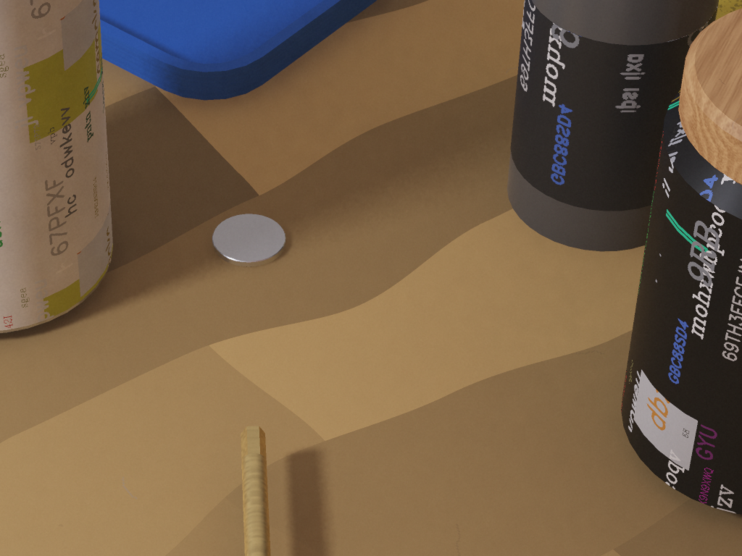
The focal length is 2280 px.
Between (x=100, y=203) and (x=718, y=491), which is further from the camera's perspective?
(x=100, y=203)

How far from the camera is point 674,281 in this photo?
1.744 feet

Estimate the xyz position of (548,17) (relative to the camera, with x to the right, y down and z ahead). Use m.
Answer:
(0.047, -0.069, 0.601)

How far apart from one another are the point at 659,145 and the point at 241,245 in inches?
4.66

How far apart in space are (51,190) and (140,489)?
80 millimetres

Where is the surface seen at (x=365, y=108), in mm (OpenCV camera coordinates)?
(-2, -51, 687)

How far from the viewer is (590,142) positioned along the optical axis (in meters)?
0.617

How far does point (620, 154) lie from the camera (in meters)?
0.618

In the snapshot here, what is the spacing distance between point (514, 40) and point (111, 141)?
13.4cm

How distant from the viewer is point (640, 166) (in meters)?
0.623

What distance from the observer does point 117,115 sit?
2.232ft

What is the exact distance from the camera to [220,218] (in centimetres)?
64.7

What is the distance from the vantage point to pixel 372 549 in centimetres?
55.7

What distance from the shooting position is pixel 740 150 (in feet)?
1.631

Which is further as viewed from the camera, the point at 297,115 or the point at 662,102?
the point at 297,115

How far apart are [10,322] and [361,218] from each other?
10.7 centimetres

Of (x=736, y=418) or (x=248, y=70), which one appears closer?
(x=736, y=418)
